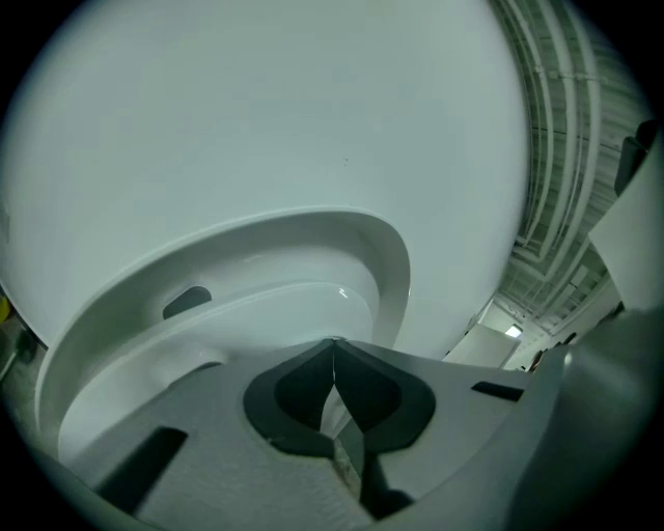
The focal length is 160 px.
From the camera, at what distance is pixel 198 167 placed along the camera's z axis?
124 mm

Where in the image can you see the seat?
(259, 301)
